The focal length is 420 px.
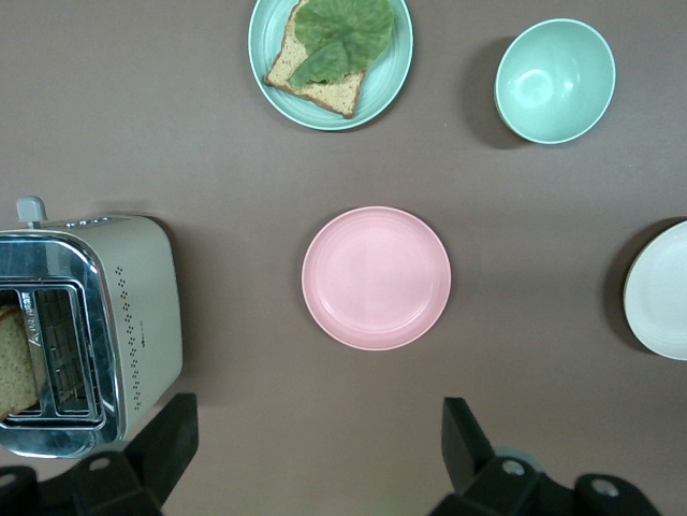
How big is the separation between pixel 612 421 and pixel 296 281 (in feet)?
1.678

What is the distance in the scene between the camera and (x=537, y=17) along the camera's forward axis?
50.6 centimetres

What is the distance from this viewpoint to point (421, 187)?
55.3cm

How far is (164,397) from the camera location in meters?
0.627

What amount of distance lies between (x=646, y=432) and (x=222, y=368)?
638 mm

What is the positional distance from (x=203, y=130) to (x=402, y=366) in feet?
1.393

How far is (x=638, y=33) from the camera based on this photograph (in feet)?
1.665

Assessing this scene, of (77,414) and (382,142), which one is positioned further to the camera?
(382,142)

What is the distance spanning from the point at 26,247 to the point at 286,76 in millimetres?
333

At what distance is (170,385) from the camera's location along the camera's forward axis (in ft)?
1.853

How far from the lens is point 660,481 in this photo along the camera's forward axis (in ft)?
2.068

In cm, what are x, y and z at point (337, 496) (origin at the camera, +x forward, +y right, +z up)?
(65.2, -1.5, -36.8)

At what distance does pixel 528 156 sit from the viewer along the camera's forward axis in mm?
541

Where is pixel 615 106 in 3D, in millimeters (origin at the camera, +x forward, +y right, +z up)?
(525, 342, 198)

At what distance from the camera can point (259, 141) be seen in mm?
545

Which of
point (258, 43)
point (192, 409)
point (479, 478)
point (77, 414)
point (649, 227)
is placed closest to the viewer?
point (479, 478)

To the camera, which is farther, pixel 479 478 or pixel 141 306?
pixel 141 306

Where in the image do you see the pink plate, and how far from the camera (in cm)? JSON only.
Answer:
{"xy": [377, 276], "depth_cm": 57.7}
